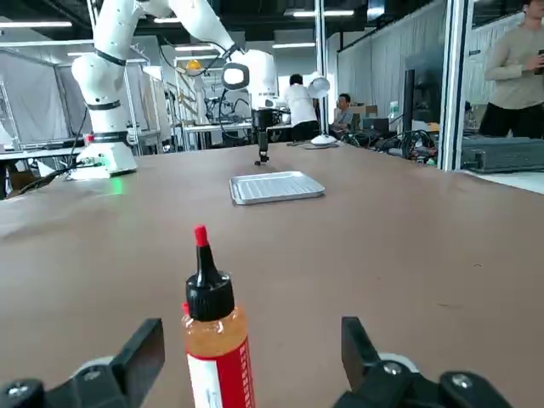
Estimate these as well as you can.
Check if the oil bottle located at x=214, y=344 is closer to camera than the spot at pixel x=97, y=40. yep
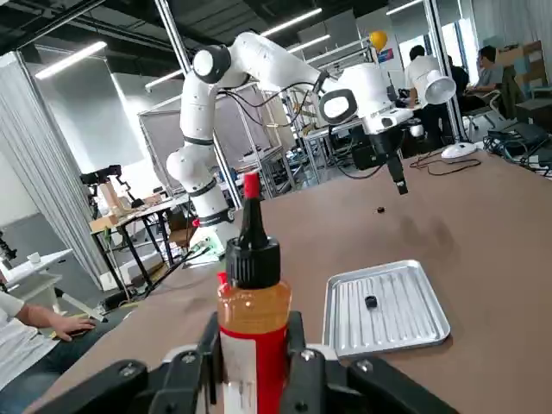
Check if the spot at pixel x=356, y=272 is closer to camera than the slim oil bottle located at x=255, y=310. nope
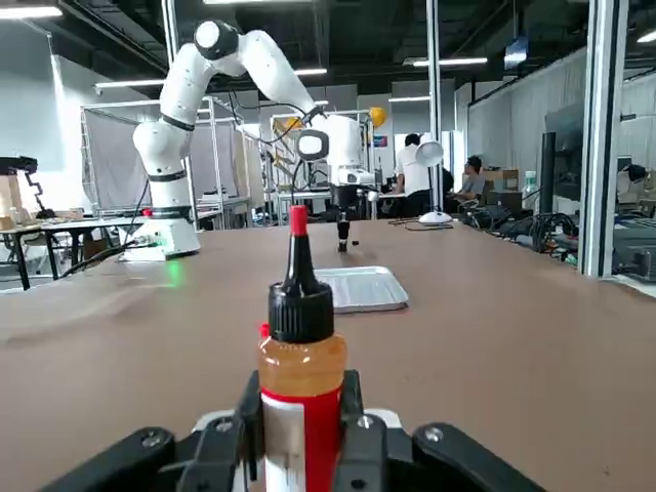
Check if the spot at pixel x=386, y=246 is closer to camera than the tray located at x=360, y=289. nope
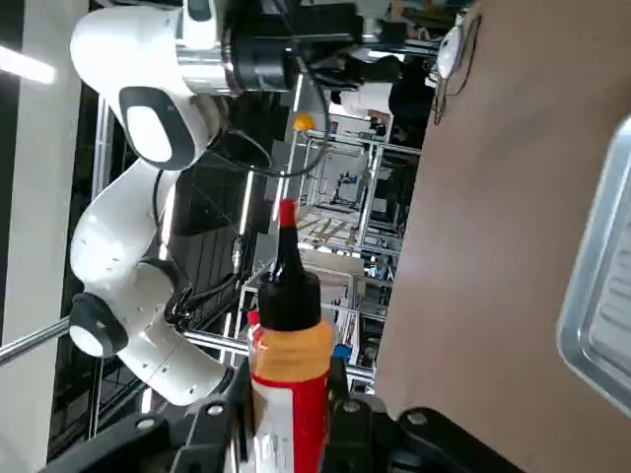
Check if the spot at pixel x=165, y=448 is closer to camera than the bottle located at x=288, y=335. yep
